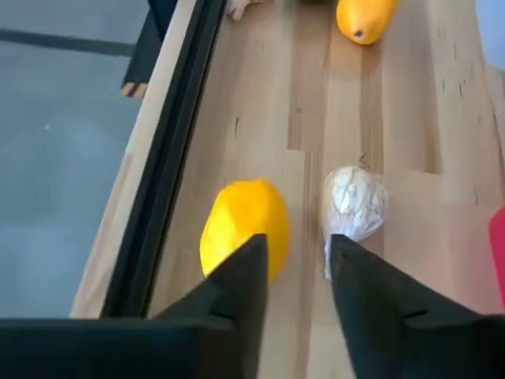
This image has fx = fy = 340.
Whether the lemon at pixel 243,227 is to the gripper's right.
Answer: no
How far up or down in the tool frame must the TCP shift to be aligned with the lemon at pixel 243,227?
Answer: down: 2.2 centimetres
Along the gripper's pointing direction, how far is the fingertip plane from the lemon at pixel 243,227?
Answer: 6.4 centimetres
